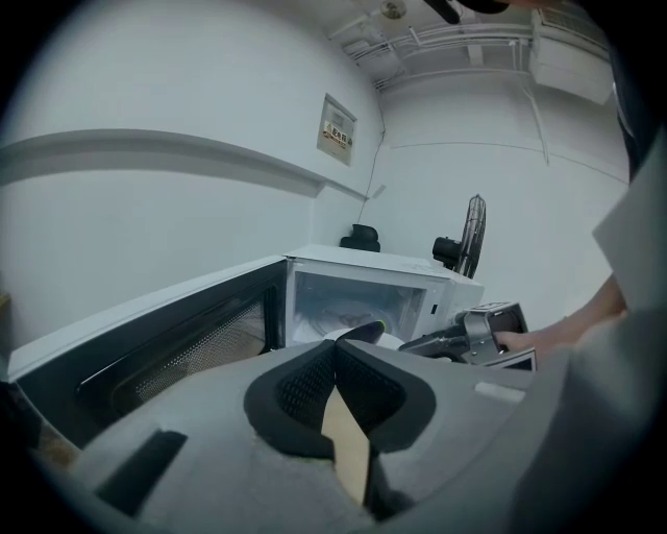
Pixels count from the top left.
Find how much deeper the surface at [325, 177] is than the surface at [305, 287] in this image.
a: 39.4 centimeters
b: 63.7 centimeters
-> b: 63.7 centimeters
So how far away from us is the surface at [369, 137] in this picture?
a: 62.7 centimeters
b: 95.3 centimeters
c: 144.9 centimeters
d: 41.2 centimeters
-> c: 144.9 centimeters
is the camera less than 54 centimeters away from the surface at [450, 190]
a: No
b: Yes
-> a: No
Estimate the camera's range to the surface at [216, 136].
a: 27.7 centimeters
b: 55.1 centimeters
-> b: 55.1 centimeters
